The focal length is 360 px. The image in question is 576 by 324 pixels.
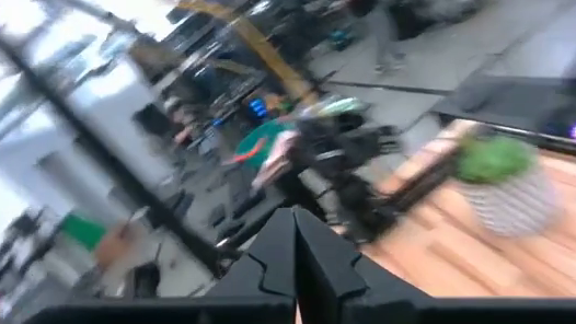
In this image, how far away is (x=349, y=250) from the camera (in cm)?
7.7

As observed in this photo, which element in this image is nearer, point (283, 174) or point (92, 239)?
point (283, 174)

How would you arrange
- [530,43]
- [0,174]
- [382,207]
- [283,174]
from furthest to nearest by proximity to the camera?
[0,174] → [530,43] → [283,174] → [382,207]

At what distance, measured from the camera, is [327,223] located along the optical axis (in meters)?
1.091

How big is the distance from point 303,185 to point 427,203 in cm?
47.9

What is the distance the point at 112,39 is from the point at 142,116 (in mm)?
1068

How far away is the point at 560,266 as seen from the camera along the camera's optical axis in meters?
0.572

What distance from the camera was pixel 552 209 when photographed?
2.079 ft

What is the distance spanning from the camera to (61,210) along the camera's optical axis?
4.503m

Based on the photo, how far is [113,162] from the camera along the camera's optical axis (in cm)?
71.7

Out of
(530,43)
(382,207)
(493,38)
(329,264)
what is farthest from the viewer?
(493,38)

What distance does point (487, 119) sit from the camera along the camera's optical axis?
4.256 ft

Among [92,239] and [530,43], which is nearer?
[530,43]

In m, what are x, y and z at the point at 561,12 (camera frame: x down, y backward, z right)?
(-1.314, -3.249, 2.393)

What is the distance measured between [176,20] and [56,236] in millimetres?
3327

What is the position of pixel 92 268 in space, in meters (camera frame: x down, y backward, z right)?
(1.481, -4.663, -2.711)

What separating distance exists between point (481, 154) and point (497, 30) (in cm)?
389.8

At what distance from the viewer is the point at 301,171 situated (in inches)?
48.75

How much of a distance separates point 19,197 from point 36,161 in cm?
51.2

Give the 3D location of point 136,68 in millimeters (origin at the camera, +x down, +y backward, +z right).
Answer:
(-1270, -4628, -2061)

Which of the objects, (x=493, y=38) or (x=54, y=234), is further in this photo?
(x=54, y=234)

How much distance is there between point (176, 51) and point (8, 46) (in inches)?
171.62

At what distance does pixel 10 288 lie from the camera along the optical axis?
419.0 centimetres
